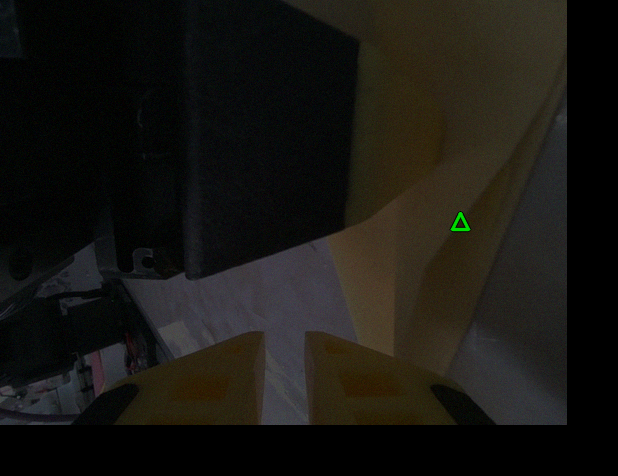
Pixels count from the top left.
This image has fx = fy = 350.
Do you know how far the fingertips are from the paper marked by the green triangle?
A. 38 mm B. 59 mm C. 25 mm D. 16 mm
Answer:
B. 59 mm
